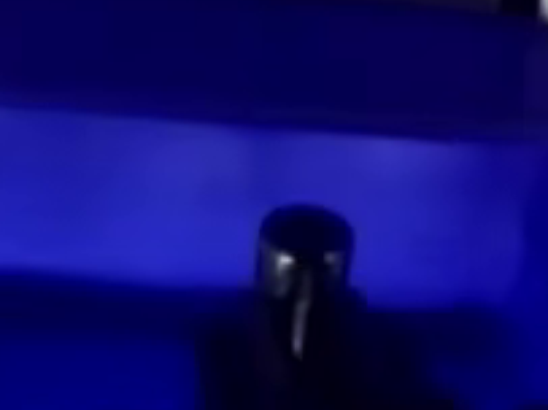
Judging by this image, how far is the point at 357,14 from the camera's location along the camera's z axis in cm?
21.0

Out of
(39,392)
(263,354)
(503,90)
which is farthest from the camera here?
(39,392)

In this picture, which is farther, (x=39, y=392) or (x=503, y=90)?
(x=39, y=392)

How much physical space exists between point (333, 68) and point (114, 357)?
4.01 inches

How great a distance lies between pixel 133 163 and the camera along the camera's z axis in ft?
0.784

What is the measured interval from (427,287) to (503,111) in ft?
0.319

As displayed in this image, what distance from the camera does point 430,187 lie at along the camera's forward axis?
9.62 inches

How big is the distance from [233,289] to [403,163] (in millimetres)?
52

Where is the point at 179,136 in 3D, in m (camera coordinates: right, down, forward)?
(-0.022, -0.016, 0.236)

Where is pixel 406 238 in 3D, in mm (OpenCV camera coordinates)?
(32, 8, 250)

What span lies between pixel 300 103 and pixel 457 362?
118 mm

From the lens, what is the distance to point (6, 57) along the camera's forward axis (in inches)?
6.54

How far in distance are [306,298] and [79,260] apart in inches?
3.80

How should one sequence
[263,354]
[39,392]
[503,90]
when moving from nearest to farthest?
[263,354] → [503,90] → [39,392]

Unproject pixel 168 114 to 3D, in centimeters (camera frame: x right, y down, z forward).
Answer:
(-1.6, -1.4, 15.8)

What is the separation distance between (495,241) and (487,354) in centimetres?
2.8

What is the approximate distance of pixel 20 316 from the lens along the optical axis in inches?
9.78

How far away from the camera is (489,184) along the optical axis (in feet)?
0.803

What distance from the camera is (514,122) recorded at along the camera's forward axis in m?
0.161

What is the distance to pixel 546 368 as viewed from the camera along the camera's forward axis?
8.85 inches

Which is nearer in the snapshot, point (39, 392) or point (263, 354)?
point (263, 354)

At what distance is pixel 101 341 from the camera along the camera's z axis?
24.6cm

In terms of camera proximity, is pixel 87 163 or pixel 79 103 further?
pixel 87 163
